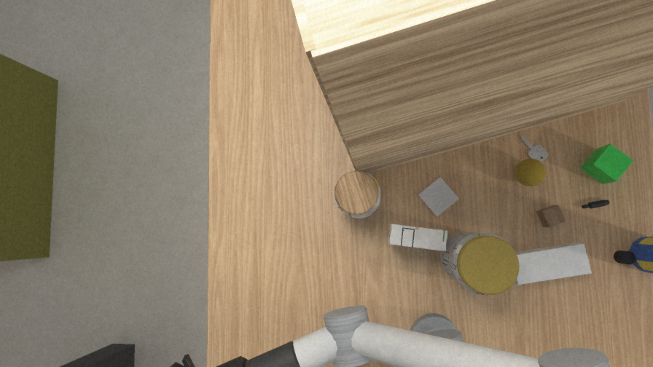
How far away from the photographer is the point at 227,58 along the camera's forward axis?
29.26 inches

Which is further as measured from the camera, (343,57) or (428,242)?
(428,242)

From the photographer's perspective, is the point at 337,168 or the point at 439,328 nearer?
the point at 439,328

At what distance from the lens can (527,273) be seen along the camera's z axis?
2.000 ft

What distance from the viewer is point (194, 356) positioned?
1564mm

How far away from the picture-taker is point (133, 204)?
1659mm

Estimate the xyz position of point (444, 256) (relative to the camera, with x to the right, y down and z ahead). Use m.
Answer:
(0.173, 0.107, 0.610)

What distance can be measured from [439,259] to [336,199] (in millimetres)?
204

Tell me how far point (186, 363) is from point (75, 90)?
1.625 meters

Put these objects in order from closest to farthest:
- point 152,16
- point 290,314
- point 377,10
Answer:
1. point 377,10
2. point 290,314
3. point 152,16

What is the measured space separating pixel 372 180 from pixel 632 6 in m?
0.368

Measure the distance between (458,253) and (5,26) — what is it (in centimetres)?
216.8

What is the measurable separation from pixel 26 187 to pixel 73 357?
679 mm

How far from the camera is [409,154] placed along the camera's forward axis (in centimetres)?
60.8

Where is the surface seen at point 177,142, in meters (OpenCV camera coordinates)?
(-0.593, -0.164, 1.663)

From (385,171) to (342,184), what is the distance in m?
0.122

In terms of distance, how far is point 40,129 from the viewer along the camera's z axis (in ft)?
5.423

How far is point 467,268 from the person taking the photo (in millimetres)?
518

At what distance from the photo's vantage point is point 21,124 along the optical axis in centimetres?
156.5

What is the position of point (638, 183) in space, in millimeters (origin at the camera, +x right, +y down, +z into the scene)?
(476, -1, 637)

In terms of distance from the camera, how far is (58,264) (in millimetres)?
1672

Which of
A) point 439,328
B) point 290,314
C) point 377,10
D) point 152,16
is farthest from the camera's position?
point 152,16

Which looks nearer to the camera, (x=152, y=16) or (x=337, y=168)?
(x=337, y=168)
